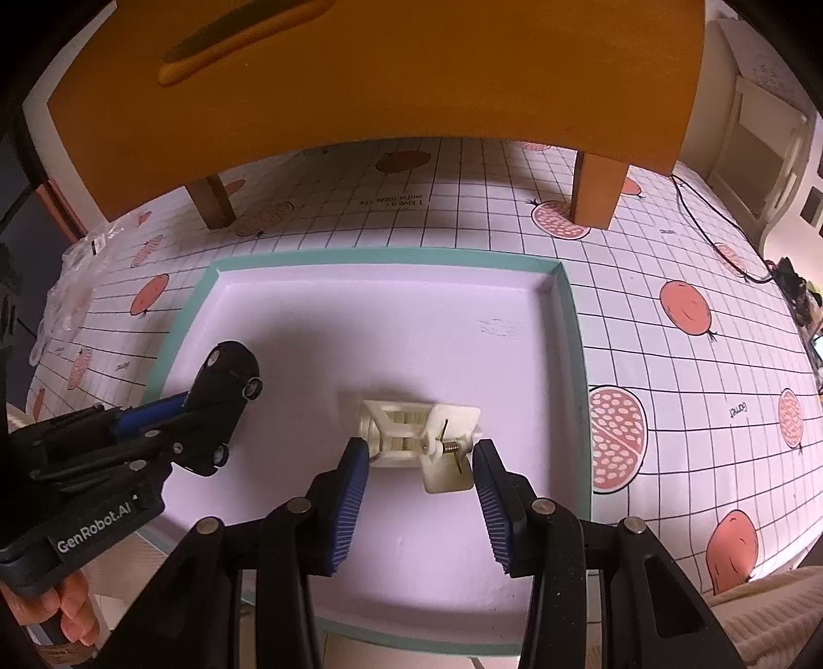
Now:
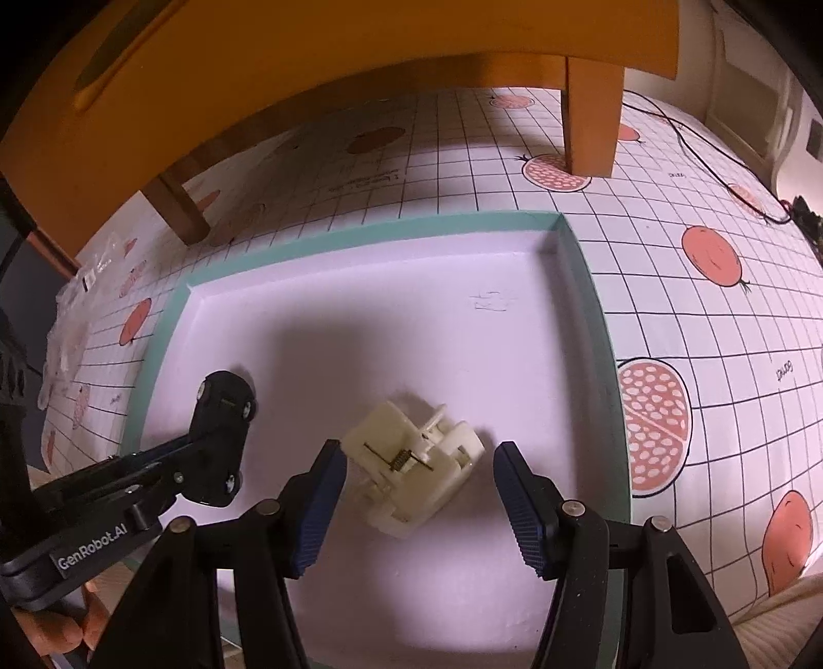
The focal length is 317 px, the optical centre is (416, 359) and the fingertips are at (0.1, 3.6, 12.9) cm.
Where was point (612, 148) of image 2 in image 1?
[613, 204]
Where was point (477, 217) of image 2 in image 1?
[489, 255]
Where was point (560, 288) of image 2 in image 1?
[551, 323]
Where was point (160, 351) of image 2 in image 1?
[184, 327]
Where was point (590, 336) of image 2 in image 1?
[571, 365]
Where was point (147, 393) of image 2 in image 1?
[167, 365]
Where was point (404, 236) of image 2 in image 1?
[424, 262]
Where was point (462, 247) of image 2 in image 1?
[474, 278]
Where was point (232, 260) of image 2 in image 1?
[261, 254]
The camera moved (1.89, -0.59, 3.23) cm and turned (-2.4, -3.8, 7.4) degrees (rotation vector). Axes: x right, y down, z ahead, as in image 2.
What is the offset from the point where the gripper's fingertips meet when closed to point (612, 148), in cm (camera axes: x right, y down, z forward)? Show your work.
Match in image 1: (613, 204)
Lens distortion: too large to triangulate
Depth by eye ≈ 17.4 cm
Right of the camera ≈ 15.7 cm
Down from the camera ≈ -16.8 cm
From the fingertips = (right, down, depth) − fingertips = (15.7, -16.8, 17.4) − (0.1, 3.6, 12.9) = (15.6, -20.4, 4.5) cm
Between the fingers? no
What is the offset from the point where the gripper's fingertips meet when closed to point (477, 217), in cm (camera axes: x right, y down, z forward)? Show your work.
Match in image 1: (489, 255)
Lens distortion: small
Corrected for the turn = (489, 255) rotated by (2.4, 3.8, -7.4) degrees = (497, 228)
Disparity in x = 497 − 477 = 20 px
Pixels from centre = 497 − 416 = 81 px
Depth = (focal length × move right − pixels from centre × move ahead) ÷ disparity = (317 × 1.89 − 81 × 3.23) ÷ 20 = (599.13 − 261.63) ÷ 20 = 337.5 ÷ 20 = 16.9 cm
Right of the camera ≈ 3.6 cm
Down from the camera ≈ -8.3 cm
From the fingertips = (right, down, depth) − fingertips = (3.6, -8.3, 16.9) − (0.1, 3.6, 12.9) = (3.5, -11.9, 4.0) cm
Between the fingers? no
